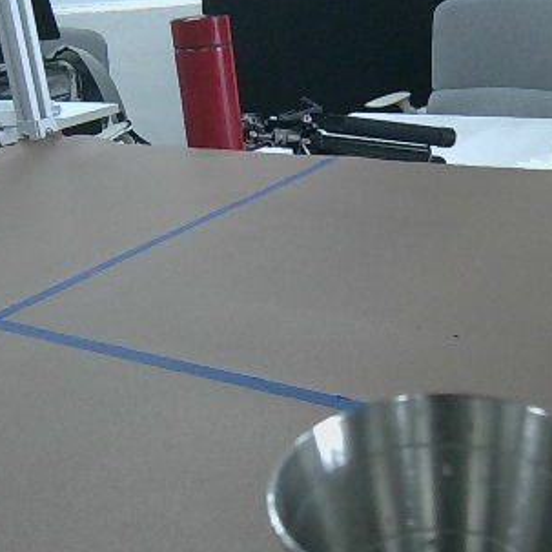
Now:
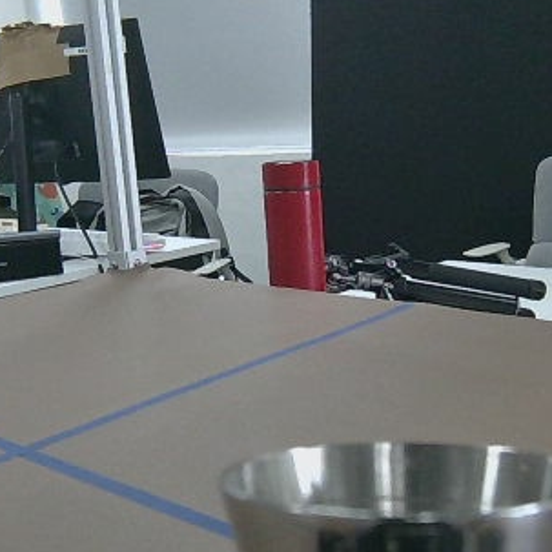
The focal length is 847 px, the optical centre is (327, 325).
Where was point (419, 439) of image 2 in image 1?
[365, 282]
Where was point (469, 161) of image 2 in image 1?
[364, 8]
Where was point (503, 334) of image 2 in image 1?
[422, 181]
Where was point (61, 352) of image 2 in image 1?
out of view
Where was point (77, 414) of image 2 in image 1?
[31, 284]
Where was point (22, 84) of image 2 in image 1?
out of view
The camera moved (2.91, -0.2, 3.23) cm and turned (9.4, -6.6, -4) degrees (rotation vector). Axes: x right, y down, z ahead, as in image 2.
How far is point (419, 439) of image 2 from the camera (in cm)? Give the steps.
Match in image 1: (365, 282)
Lens distortion: small
With the camera's turn undone = (365, 282) rotated by (-9.4, 6.6, 4) degrees = (462, 428)
Shift in x = 462 − 419 = 43 px
Pixels from centre = 462 − 327 = 135 px
Depth = (focal length × move right − pixels from centre × move ahead) / shift = (847 × 2.91 − 135 × 3.23) / 43 = (2464.77 − 436.05) / 43 = 2028.72 / 43 = 47.2 cm
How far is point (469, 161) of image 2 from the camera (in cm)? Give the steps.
Match in image 1: (364, 8)
Lens distortion: small
With the camera's turn undone = (364, 8) rotated by (-9.4, 6.6, 4) degrees = (476, 162)
Shift in x = 476 − 469 = 7 px, too small to triangulate
Estimated depth ≈ 261.0 cm
